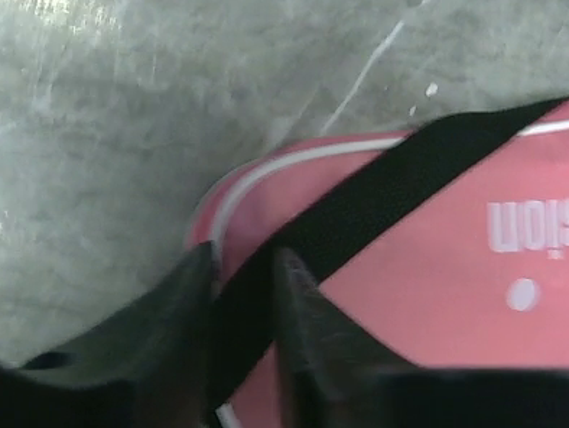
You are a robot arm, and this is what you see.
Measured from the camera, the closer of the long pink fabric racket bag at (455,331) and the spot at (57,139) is the spot at (57,139).
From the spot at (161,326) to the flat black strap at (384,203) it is 10.4 cm.
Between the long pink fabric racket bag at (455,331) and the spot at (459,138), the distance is 6.4 cm.
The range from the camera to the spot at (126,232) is 16.6 cm.
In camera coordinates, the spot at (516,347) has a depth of 19.9 cm.
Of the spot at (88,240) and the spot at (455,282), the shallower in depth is the spot at (88,240).
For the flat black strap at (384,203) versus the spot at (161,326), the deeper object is the flat black strap at (384,203).
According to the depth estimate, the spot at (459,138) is 18.8 cm from the camera.
